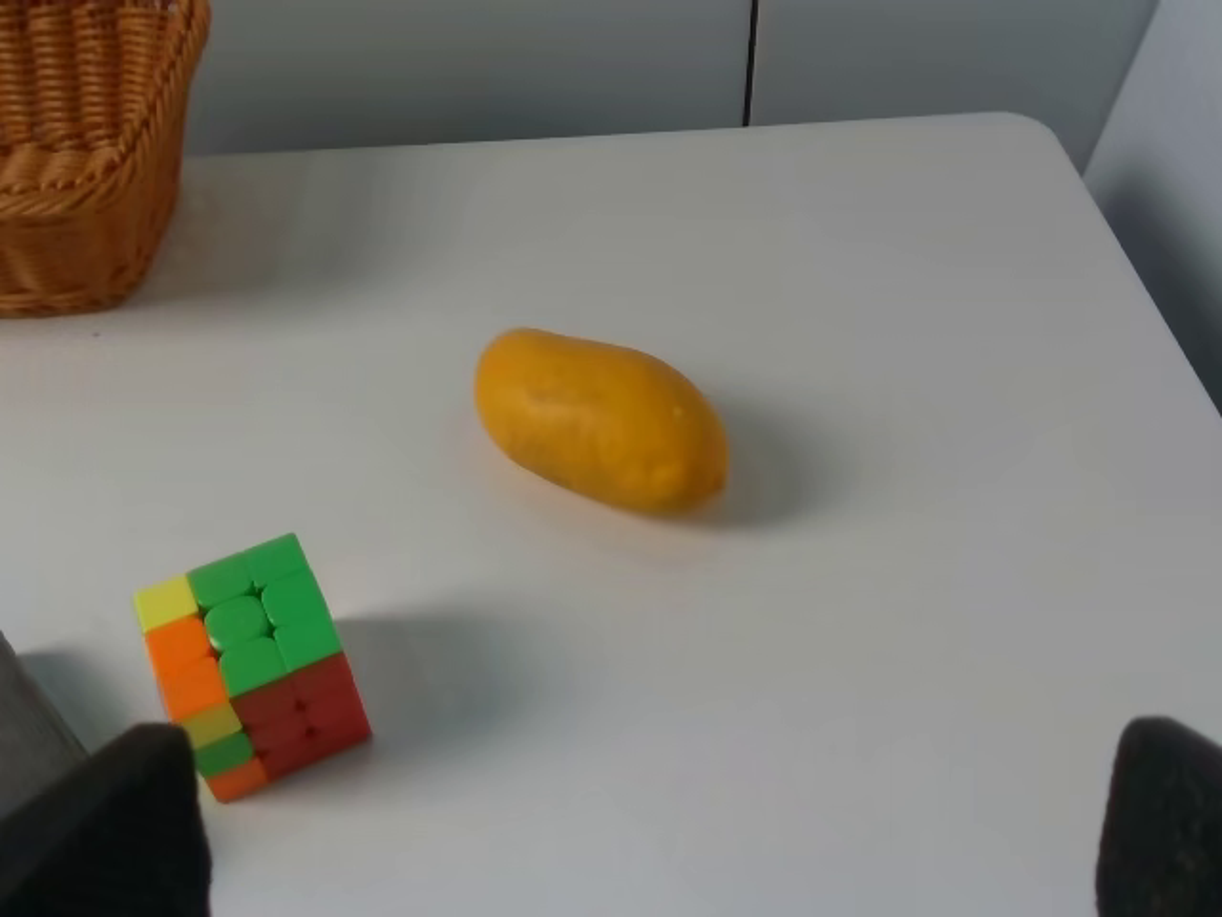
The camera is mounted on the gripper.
[request] Tell me the distance from the viewpoint to the block.
A) 707 mm
B) 207 mm
C) 383 mm
[reply] C
[request] Camera-to-cube range?
A) 503 mm
B) 354 mm
C) 249 mm
[reply] B
[request] What's the distance between the cube seen at x=264, y=660 and the block seen at x=25, y=711?
A) 94 mm
B) 202 mm
[reply] A
